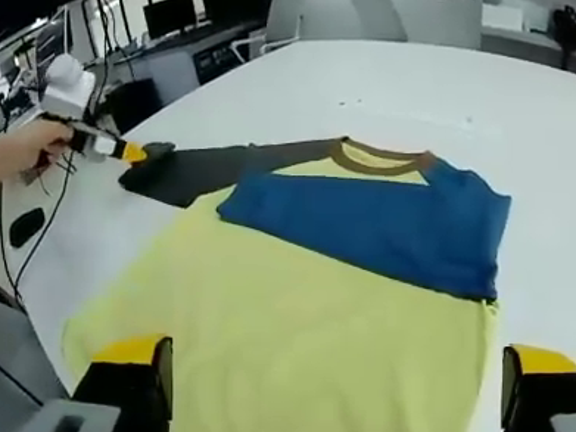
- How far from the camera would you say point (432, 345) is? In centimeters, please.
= 19.6
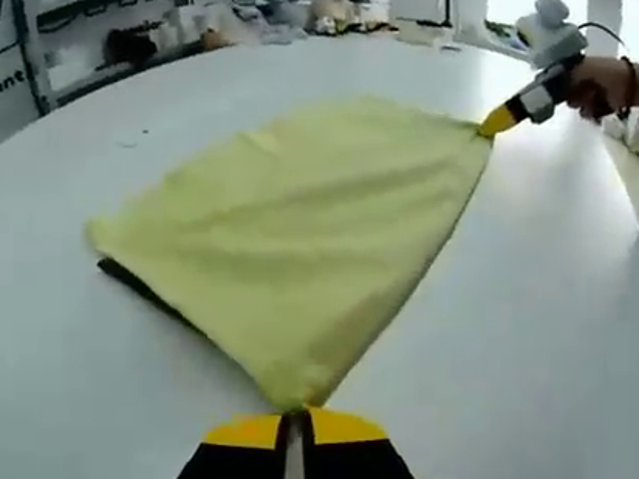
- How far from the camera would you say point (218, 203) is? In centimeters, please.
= 22.6
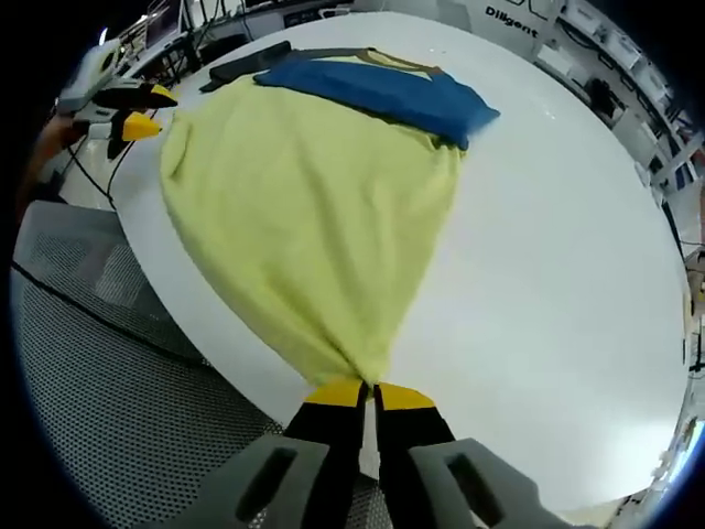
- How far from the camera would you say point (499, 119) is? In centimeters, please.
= 21.0
